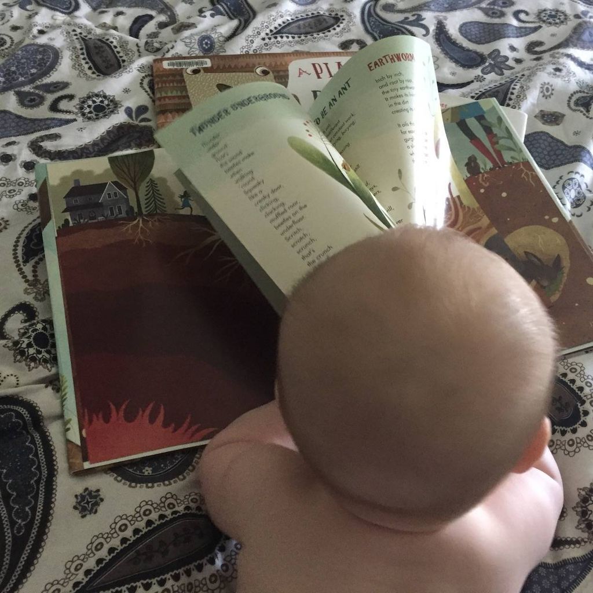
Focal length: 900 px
What distance is the children's picture book near (147, 313) from the camera at? [m] Roughly is fine. Just the number. 0.72
How far back from the lens is pixel (10, 486)? [m] Roughly is fine. Just the number. 0.65
Is pixel (396, 108) further away from the camera than pixel (450, 256)? Yes
i need the depth for pixel (392, 307)
[m] Roughly is fine. Just the number. 0.48
